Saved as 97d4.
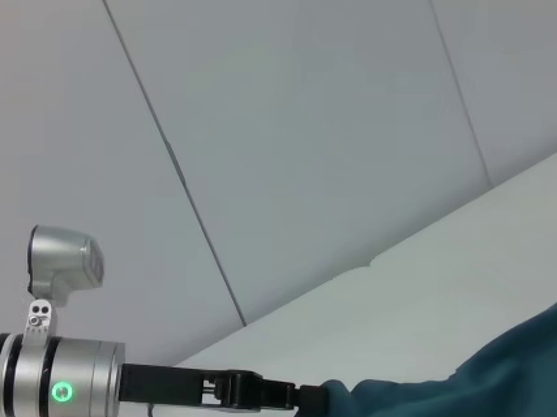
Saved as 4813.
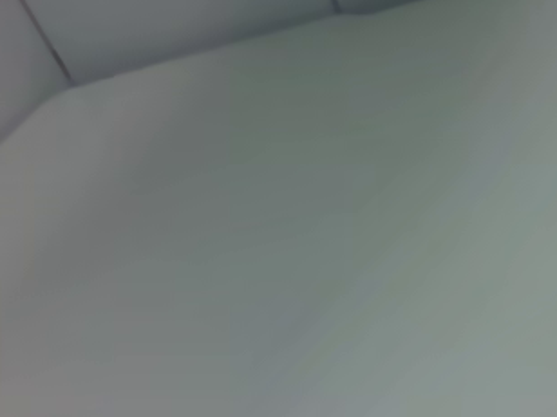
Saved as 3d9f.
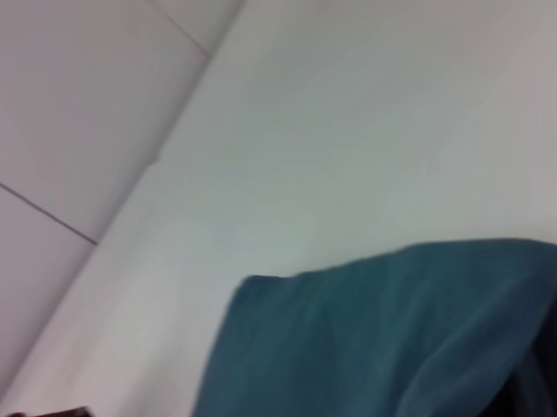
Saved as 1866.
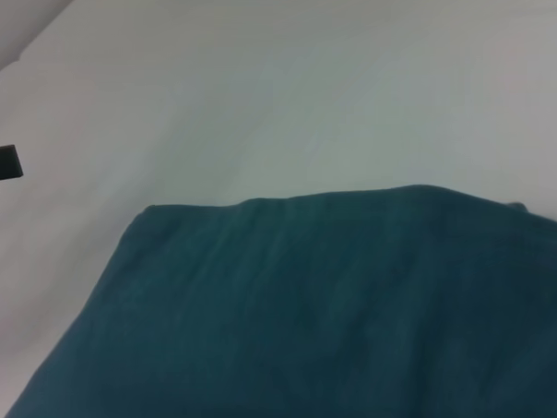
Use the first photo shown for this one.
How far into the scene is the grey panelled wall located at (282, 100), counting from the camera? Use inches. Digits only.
35.9
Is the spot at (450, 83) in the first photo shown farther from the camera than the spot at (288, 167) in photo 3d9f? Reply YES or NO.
YES.
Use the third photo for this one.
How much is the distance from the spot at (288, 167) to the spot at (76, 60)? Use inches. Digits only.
17.9
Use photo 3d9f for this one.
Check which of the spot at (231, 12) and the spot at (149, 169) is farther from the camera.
spot at (231, 12)
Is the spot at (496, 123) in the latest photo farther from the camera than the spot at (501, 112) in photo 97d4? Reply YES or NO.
NO.
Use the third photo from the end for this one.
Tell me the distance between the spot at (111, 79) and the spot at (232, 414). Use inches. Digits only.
27.7
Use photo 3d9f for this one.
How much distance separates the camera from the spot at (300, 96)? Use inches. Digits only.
23.0
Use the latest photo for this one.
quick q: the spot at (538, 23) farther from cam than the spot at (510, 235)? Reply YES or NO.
YES.
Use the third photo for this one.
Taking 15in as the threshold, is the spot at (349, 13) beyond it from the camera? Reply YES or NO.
YES.
